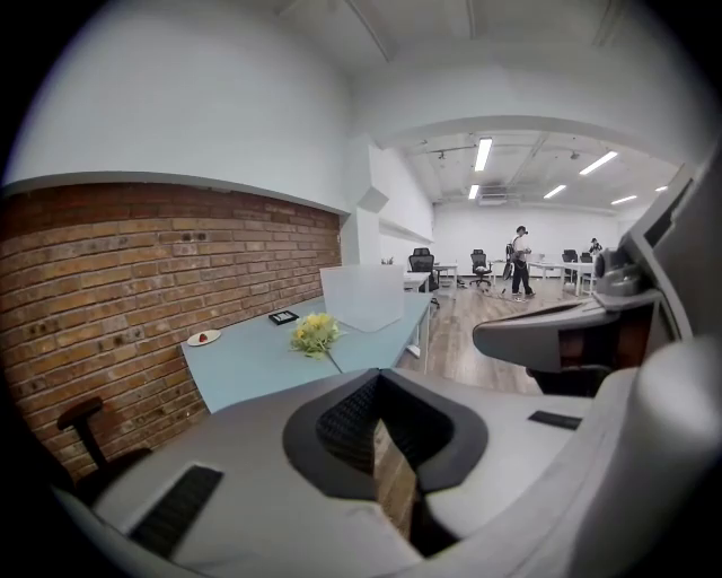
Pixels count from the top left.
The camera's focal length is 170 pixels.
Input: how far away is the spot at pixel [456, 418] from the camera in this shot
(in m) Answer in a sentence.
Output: It's roughly 0.05 m from the lens.
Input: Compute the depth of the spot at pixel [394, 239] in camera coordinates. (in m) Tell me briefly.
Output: Approximately 2.79 m.
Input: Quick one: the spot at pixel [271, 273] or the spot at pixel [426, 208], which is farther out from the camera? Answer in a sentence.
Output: I think the spot at pixel [426, 208].
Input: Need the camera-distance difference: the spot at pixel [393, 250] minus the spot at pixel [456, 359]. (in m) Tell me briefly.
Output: Around 1.28 m, I think.
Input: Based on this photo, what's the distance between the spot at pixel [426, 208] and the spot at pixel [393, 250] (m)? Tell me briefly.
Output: Estimated: 2.79 m.
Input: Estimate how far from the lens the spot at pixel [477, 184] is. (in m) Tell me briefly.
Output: 3.99 m.
